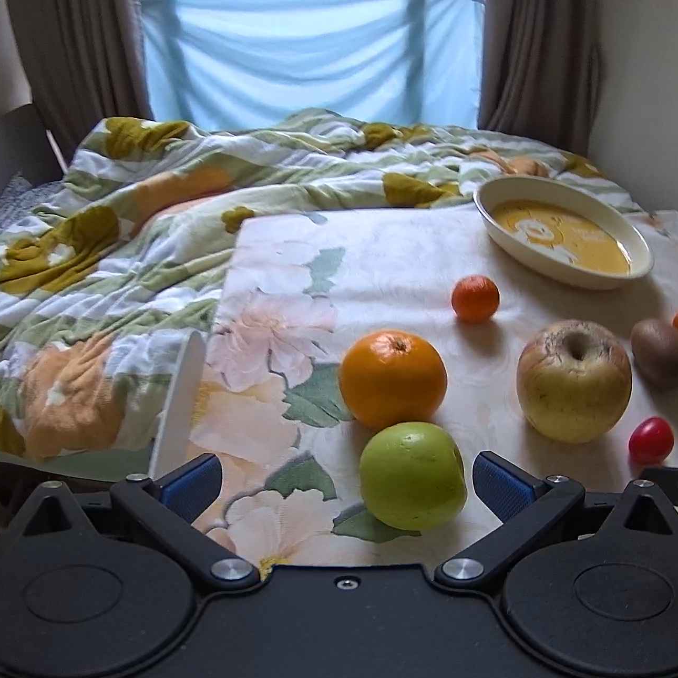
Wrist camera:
Tell me how far it is between the green apple seen at [412, 480] and the orange seen at [392, 376]. -> around 56 mm
Find the depth of the tomato seen at [651, 440]. -> around 183 mm
For a 30 mm opening, is the green apple seen at [412, 480] narrow enough? -> no
Can you tell how far the cream bowl is from the camera? -> around 384 mm
